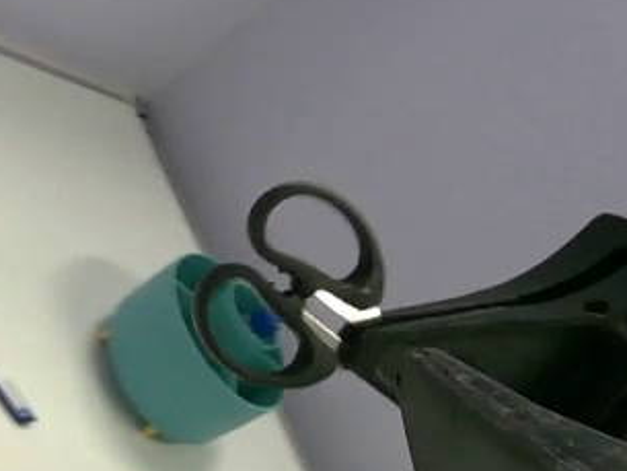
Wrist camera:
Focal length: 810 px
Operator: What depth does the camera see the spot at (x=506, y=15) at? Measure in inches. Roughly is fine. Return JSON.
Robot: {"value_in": 35}
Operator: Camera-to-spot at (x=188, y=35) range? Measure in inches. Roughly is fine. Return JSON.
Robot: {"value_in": 39}
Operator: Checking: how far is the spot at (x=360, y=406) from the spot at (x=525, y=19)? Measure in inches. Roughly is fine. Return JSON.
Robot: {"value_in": 17}
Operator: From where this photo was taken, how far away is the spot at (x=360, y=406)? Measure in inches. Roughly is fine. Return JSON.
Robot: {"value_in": 35}
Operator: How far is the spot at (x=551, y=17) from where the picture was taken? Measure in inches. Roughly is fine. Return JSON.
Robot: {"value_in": 34}
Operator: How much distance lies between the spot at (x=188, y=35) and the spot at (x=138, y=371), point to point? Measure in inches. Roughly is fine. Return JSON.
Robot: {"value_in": 20}
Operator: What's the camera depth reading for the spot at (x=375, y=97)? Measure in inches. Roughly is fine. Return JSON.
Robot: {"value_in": 37}
